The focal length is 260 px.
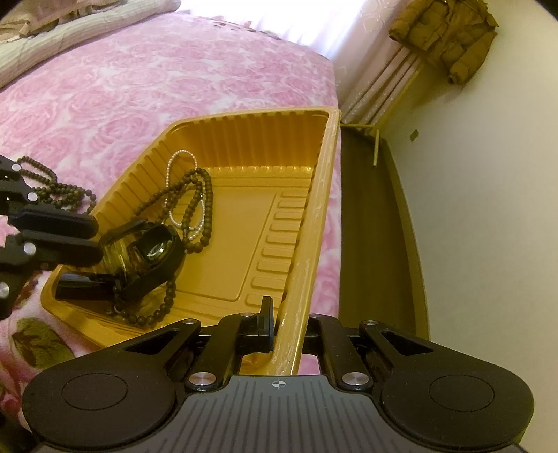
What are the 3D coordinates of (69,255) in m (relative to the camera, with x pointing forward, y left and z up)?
(0.110, 0.116, -0.008)

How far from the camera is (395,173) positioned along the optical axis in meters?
1.712

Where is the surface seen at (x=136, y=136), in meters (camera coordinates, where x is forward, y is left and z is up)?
(0.325, 0.213, 0.157)

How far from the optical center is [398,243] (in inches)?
55.49

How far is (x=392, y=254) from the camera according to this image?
4.382ft

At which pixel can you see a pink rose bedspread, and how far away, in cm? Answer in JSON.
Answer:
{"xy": [174, 80], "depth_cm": 46.0}

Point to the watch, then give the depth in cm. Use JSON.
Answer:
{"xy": [153, 258], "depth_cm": 20.1}

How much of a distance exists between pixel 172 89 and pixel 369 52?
5.222 ft

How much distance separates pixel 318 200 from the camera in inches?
5.49

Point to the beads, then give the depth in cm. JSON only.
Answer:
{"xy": [195, 194], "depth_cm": 27.6}

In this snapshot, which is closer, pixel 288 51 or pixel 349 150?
pixel 288 51

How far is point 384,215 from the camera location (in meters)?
1.500

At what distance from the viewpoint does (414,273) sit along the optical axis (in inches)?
49.84

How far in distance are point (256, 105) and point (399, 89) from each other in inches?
61.48

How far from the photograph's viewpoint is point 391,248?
1365 millimetres

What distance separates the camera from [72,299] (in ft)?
0.491

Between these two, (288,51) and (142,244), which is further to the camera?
(288,51)

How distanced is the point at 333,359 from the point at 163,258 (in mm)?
174

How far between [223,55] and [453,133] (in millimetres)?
1341

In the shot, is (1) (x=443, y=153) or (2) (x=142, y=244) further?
(1) (x=443, y=153)
